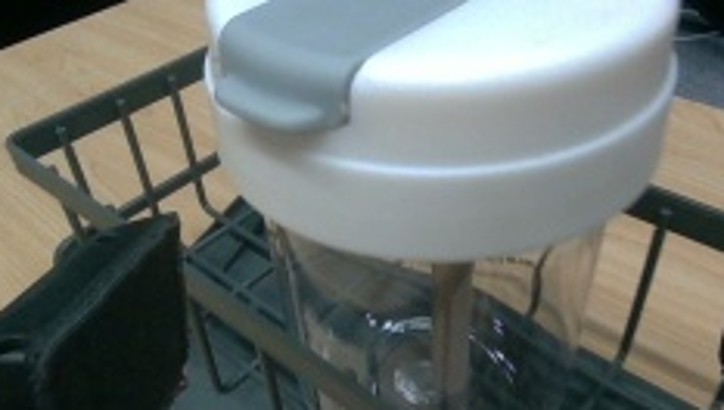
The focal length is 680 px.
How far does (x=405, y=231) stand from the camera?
9.6 cm

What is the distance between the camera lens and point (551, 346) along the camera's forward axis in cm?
12.9

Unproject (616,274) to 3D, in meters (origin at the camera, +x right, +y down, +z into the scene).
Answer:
(0.108, 0.030, 0.280)

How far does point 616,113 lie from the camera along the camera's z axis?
0.309 feet

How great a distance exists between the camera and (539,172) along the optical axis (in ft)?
0.302

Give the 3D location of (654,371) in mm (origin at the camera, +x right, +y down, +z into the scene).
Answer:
(107, 61, 241)

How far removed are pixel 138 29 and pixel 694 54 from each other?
1579 mm

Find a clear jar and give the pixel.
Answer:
(436,352)

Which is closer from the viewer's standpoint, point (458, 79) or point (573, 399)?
point (458, 79)

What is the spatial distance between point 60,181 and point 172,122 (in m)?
0.227

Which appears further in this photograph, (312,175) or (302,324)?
(302,324)

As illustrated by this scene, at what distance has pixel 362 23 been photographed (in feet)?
0.317

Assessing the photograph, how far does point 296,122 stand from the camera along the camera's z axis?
0.294ft

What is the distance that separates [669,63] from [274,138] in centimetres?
6.2

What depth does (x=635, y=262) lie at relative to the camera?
28.5 cm

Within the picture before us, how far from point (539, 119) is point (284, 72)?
34 millimetres

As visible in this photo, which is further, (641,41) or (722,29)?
(722,29)

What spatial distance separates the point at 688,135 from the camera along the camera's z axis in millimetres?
360
